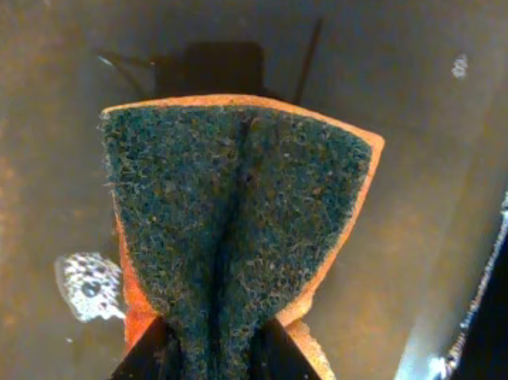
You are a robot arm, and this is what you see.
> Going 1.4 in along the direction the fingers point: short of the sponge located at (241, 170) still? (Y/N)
N
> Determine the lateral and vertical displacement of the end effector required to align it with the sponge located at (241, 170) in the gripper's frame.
right by 0.3 in, up by 1.2 in
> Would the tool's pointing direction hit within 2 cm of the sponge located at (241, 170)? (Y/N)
N
